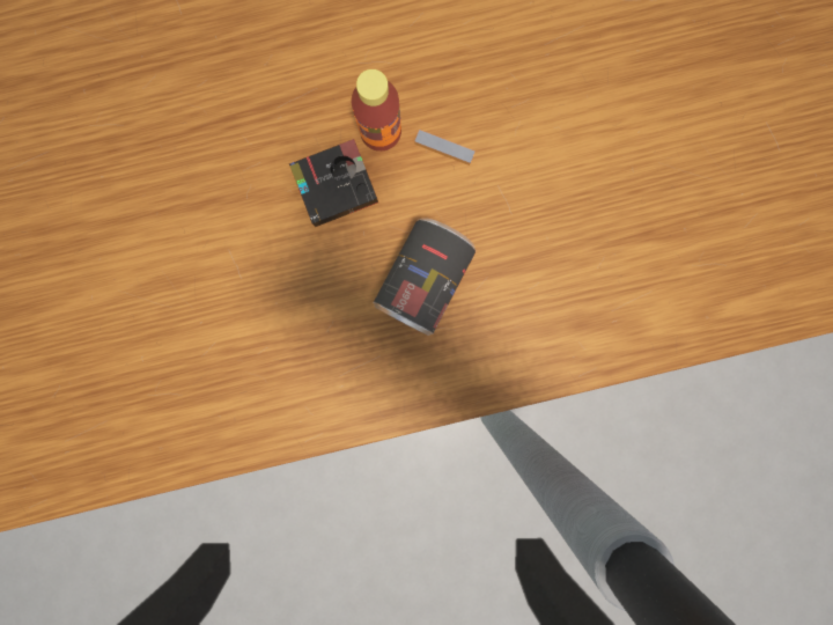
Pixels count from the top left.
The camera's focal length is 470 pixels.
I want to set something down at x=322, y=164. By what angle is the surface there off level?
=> Around 0°.
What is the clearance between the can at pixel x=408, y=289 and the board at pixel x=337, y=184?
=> Around 5.6 cm.
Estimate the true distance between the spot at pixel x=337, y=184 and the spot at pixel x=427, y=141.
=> Around 11.7 cm.
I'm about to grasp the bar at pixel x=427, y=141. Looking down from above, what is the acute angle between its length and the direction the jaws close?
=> Around 22°.
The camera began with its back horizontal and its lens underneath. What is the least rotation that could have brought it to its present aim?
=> Around 2°.
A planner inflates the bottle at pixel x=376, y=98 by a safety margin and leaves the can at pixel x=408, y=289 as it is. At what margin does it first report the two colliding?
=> Around 10.0 cm.
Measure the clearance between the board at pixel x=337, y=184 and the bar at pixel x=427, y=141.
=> Around 6.5 cm.
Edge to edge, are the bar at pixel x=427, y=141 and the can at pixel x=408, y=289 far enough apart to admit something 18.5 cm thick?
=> No.
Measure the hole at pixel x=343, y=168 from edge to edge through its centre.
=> Around 3.0 cm.
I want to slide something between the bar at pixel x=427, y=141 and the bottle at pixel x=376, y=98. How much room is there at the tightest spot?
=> Around 1.9 cm.
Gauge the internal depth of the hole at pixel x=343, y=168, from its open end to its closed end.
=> Around 1.6 cm.
